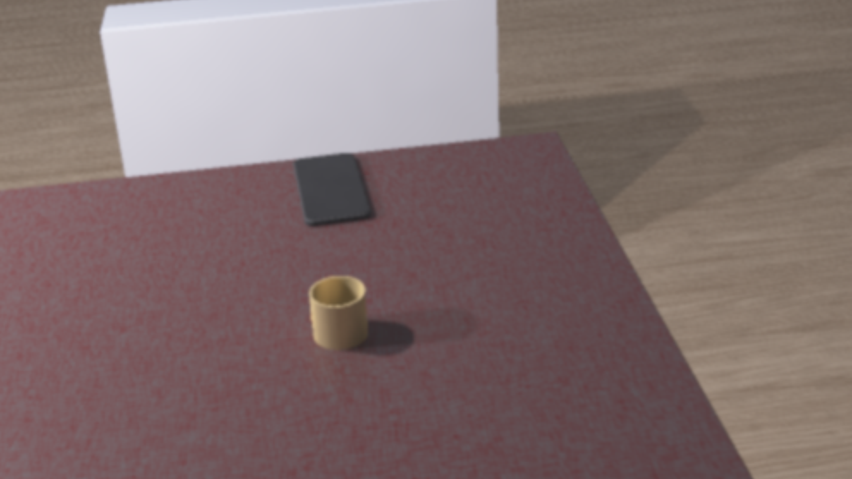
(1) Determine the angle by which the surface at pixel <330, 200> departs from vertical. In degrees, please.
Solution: 90
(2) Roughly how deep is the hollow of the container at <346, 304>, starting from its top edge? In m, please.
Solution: 0.039
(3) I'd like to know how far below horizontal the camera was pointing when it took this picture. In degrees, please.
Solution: 31
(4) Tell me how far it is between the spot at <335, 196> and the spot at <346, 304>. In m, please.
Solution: 0.261
